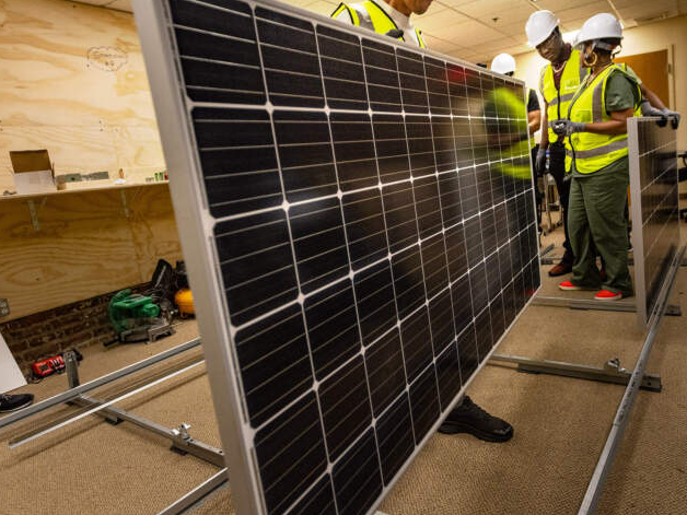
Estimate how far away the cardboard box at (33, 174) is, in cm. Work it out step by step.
Endpoints: (12, 171), (54, 171)
Actual span ≈ 26.5 cm
Span in pixels = 54 - 12 = 42 px
Focal length ≈ 450 px
Distance = focal length × actual span / span in pixels = 450 × 26.5 / 42 = 283.9 cm
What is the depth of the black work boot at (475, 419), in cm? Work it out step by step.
Endpoints: (455, 406), (509, 441)
Actual span ≈ 23.3 cm
Span in pixels = √((509 - 455)² + (441 - 406)²) = 64 px
Distance = focal length × actual span / span in pixels = 450 × 23.3 / 64 = 163.8 cm
